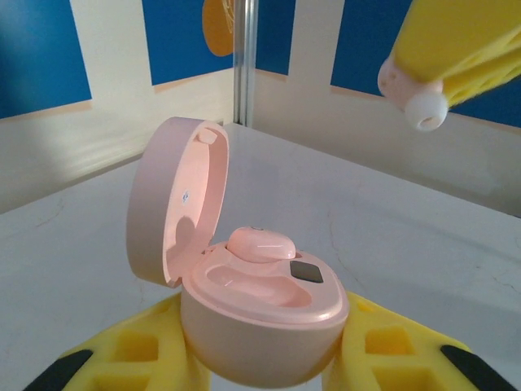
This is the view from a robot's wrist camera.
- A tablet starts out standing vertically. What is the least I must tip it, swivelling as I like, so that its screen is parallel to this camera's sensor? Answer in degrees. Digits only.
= 33
